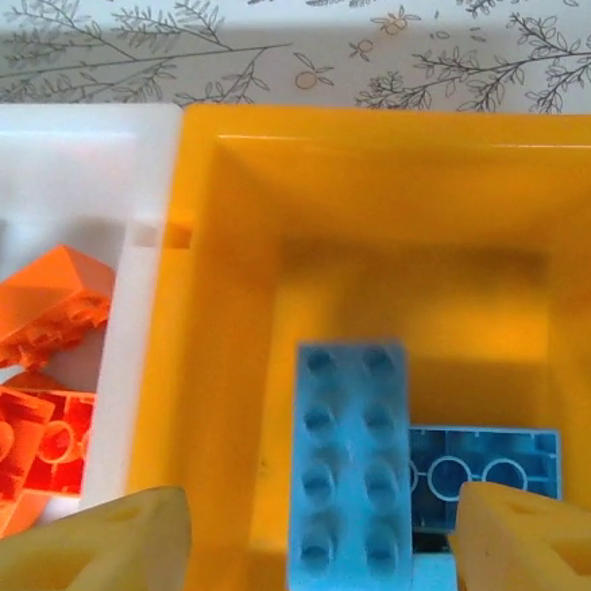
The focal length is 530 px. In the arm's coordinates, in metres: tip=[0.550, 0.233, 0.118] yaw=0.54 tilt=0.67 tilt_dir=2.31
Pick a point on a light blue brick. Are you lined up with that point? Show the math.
Light blue brick: at (348, 458)
Going straight down, the gripper lands at: (349, 481)
Error right in the image ~ 0.000 m
Error up in the image ~ 0.006 m
Image right, in the arm's axes = (cos(yaw), sin(yaw)) = (cos(0.54), sin(0.54)) = (0.858, 0.514)
Image up, in the arm's axes = (-sin(yaw), cos(yaw)) = (-0.514, 0.858)
Move = error right * image right + error up * image up = 0.000 * (0.858, 0.514) + 0.006 * (-0.514, 0.858) = (-0.003, 0.005) m
Goal = tip + move = (0.550, 0.233) + (-0.003, 0.005) = (0.547, 0.238) m
Distance to move = sqrt((-0.003)**2 + 0.005**2) = 0.006 m
Lined up (within 0.02 m)? 0.006 < 0.02, so yes
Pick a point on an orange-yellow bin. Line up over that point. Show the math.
Orange-yellow bin: at (421, 120)
Going straight down, the gripper lands at: (349, 481)
Error right in the image ~ 0.023 m
Error up in the image ~ 0.084 m
Image right, in the arm's axes = (cos(yaw), sin(yaw)) = (cos(0.54), sin(0.54)) = (0.858, 0.514)
Image up, in the arm's axes = (-sin(yaw), cos(yaw)) = (-0.514, 0.858)
Move = error right * image right + error up * image up = 0.023 * (0.858, 0.514) + 0.084 * (-0.514, 0.858) = (-0.023, 0.084) m
Goal = tip + move = (0.550, 0.233) + (-0.023, 0.084) = (0.527, 0.317) m
Distance to move = sqrt((-0.023)**2 + 0.084**2) = 0.087 m
Lined up already (within 0.02 m)? 0.087 >= 0.02, so no
